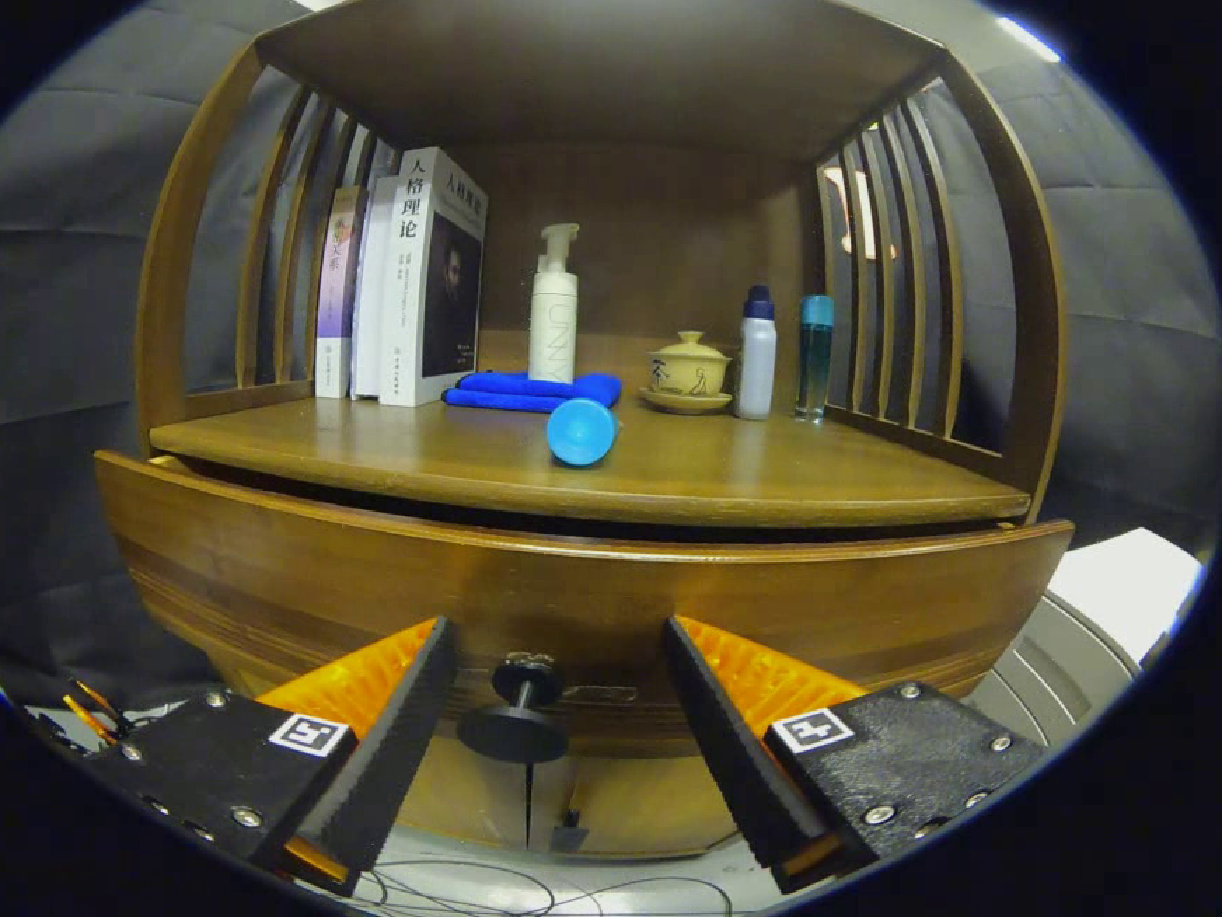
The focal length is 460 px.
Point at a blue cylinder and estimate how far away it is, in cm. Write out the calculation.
Pixel: (582, 431)
Edges: (548, 423), (613, 444)
Span in pixels = √((613 − 548)² + (444 − 423)²) = 68 px
Physical span ≈ 3.2 cm
Depth = focal length × physical span / span in pixels = 460 × 3.2 / 68 = 21.6 cm
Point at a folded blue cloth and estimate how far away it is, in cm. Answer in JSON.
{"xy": [516, 391], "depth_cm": 37.9}
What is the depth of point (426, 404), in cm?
37.9
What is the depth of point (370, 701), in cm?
9.0
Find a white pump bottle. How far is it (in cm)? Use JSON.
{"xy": [554, 307], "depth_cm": 40.9}
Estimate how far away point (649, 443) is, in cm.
27.3
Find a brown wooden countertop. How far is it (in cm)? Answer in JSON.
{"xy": [768, 476], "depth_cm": 20.7}
